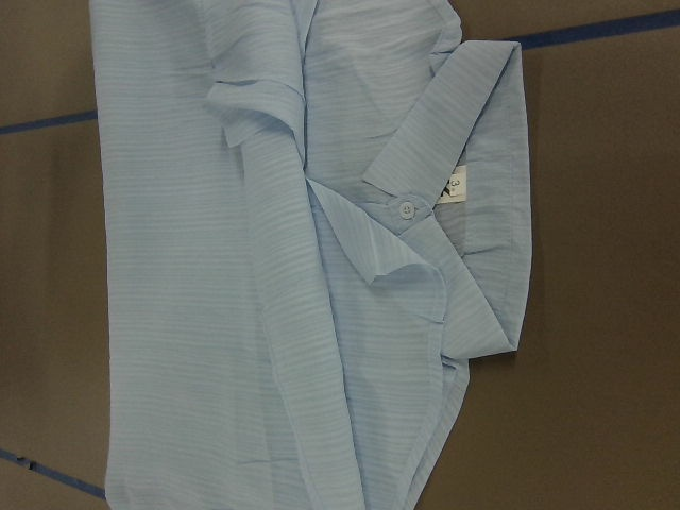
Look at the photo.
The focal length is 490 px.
the spot at pixel (130,305) z-depth = 48.4cm
closer to viewer the spot at pixel (397,334) vs the spot at pixel (16,82) = The spot at pixel (397,334)
the spot at pixel (281,147) camera distance = 40.2cm
the spot at pixel (126,440) depth (from camera) = 46.7cm
estimated depth of the spot at pixel (431,268) = 34.2cm
3D dist the spot at pixel (431,268) to the spot at pixel (130,305) = 30.8cm
